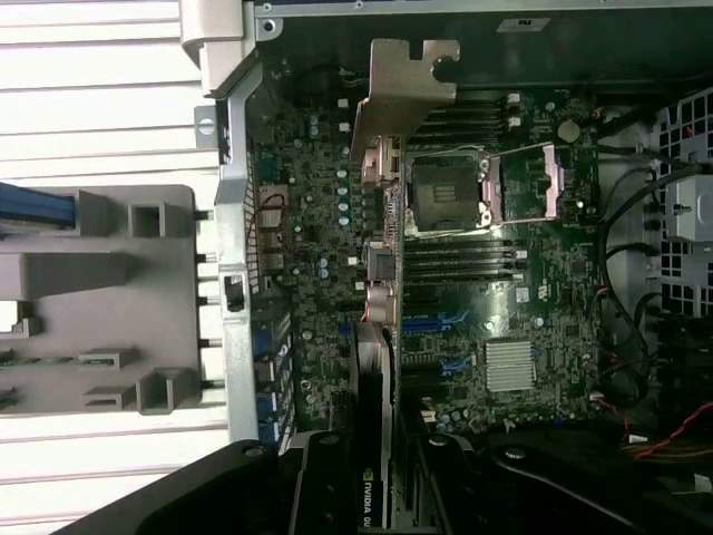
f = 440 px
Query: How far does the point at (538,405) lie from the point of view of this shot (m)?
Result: 0.405 metres
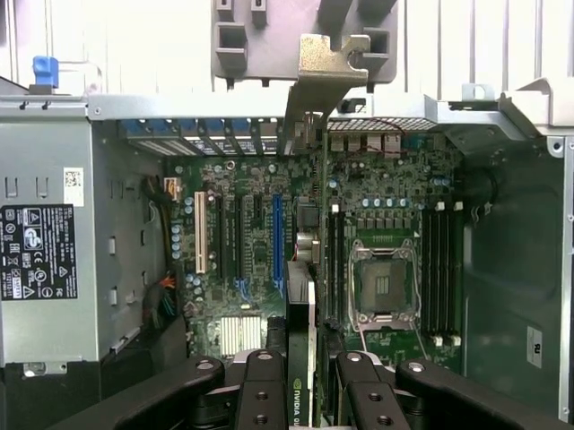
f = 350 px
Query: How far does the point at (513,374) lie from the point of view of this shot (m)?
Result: 0.310 metres
